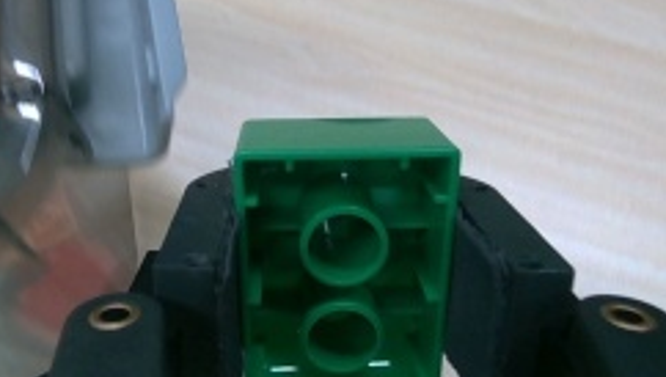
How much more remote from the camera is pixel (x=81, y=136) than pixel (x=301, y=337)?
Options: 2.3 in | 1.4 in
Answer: 1.4 in
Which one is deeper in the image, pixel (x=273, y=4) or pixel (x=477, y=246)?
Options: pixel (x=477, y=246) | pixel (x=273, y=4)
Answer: pixel (x=273, y=4)
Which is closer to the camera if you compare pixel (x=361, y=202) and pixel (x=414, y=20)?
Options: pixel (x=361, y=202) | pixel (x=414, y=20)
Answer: pixel (x=361, y=202)
